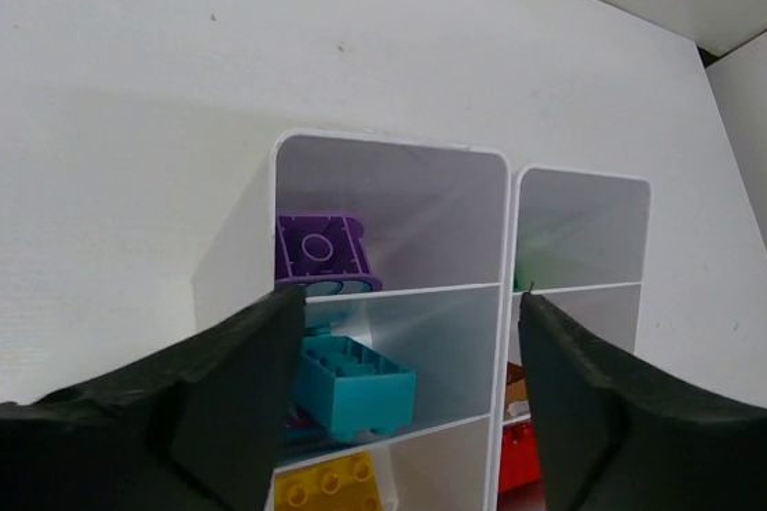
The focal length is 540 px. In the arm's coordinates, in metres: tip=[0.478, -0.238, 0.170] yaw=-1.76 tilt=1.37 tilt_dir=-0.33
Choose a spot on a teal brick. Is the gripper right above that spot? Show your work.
Teal brick: pixel (354, 386)
Spot straight below the gripper: (309, 354)
Offset right in the picture ≈ 0.011 m
Offset up in the picture ≈ -0.013 m
Picture right, in the arm's axes = (cos(yaw), sin(yaw)) = (cos(-1.76), sin(-1.76)) = (-0.188, -0.982)
Picture up, in the arm's axes = (-sin(yaw), cos(yaw)) = (0.982, -0.188)
Move = offset right · picture right + offset up · picture up = 0.011 · (-0.188, -0.982) + (-0.013) · (0.982, -0.188) = (-0.015, -0.008) m
Goal = tip + move = (0.478, -0.238) + (-0.015, -0.008) = (0.463, -0.246) m
Length of the move = √((-0.015)² + (-0.008)²) = 0.017 m
Lined up (within 0.02 m)? 0.017 < 0.02, so yes
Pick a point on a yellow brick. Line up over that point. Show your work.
Yellow brick: pixel (327, 502)
Spot straight below the gripper: (309, 354)
Offset right in the picture ≈ 0.037 m
Offset up in the picture ≈ -0.050 m
Picture right, in the arm's axes = (cos(yaw), sin(yaw)) = (cos(-1.76), sin(-1.76)) = (-0.188, -0.982)
Picture up, in the arm's axes = (-sin(yaw), cos(yaw)) = (0.982, -0.188)
Move = offset right · picture right + offset up · picture up = 0.037 · (-0.188, -0.982) + (-0.050) · (0.982, -0.188) = (-0.056, -0.027) m
Goal = tip + move = (0.478, -0.238) + (-0.056, -0.027) = (0.422, -0.265) m
Length of the move = √((-0.056)² + (-0.027)²) = 0.062 m
Lined up before moving (within 0.02 m)? 0.062 ≥ 0.02, so no
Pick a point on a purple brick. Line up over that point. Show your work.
Purple brick: pixel (317, 249)
Spot straight below the gripper: (309, 354)
Offset right in the picture ≈ 0.002 m
Offset up in the picture ≈ 0.046 m
Picture right, in the arm's axes = (cos(yaw), sin(yaw)) = (cos(-1.76), sin(-1.76)) = (-0.188, -0.982)
Picture up, in the arm's axes = (-sin(yaw), cos(yaw)) = (0.982, -0.188)
Move = offset right · picture right + offset up · picture up = 0.002 · (-0.188, -0.982) + 0.046 · (0.982, -0.188) = (0.045, -0.011) m
Goal = tip + move = (0.478, -0.238) + (0.045, -0.011) = (0.523, -0.249) m
Length of the move = √(0.045² + (-0.011)²) = 0.046 m
Lined up before moving (within 0.02 m)? 0.046 ≥ 0.02, so no
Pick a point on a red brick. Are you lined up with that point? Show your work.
Red brick: pixel (518, 460)
Spot straight below the gripper: (309, 354)
Offset right in the picture ≈ 0.121 m
Offset up in the picture ≈ -0.031 m
Picture right, in the arm's axes = (cos(yaw), sin(yaw)) = (cos(-1.76), sin(-1.76)) = (-0.188, -0.982)
Picture up, in the arm's axes = (-sin(yaw), cos(yaw)) = (0.982, -0.188)
Move = offset right · picture right + offset up · picture up = 0.121 · (-0.188, -0.982) + (-0.031) · (0.982, -0.188) = (-0.053, -0.113) m
Goal = tip + move = (0.478, -0.238) + (-0.053, -0.113) = (0.425, -0.351) m
Length of the move = √((-0.053)² + (-0.113)²) = 0.125 m
Lined up (within 0.02 m)? 0.125 ≥ 0.02, so no
